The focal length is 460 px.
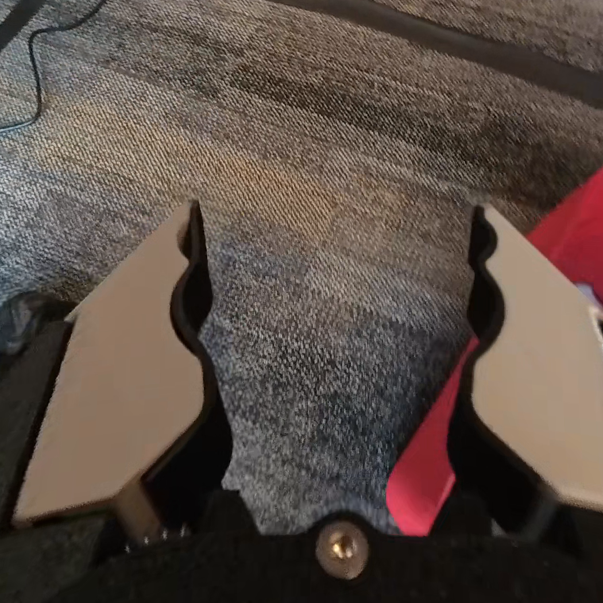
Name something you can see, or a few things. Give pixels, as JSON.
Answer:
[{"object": "thin black cable", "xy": [37, 83]}]

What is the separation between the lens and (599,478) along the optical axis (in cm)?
6.3

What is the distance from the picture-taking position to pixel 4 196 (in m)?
0.792

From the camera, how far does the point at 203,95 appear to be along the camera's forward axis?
810mm

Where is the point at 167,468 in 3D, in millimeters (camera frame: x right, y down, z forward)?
(-18, 22, 69)

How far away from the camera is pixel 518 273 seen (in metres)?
0.099

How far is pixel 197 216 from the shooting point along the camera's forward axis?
0.130 m

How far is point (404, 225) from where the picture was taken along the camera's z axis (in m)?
0.711

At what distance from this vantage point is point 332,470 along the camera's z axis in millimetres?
636

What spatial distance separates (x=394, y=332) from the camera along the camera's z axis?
672mm
